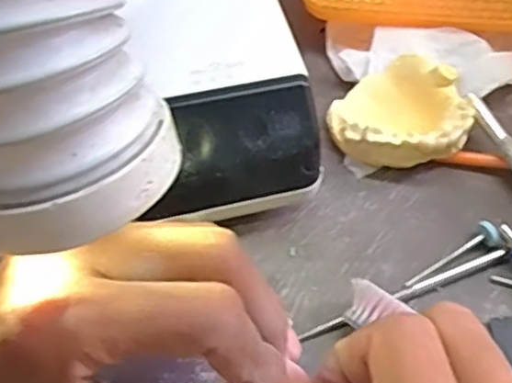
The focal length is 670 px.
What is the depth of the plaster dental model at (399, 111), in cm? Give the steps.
Edges: (326, 111), (474, 111)
True size ≈ 7.0 cm
Apparent size = 474 - 326 = 148 px
Depth = focal length × true size / apparent size = 670 × 7.0 / 148 = 31.7 cm
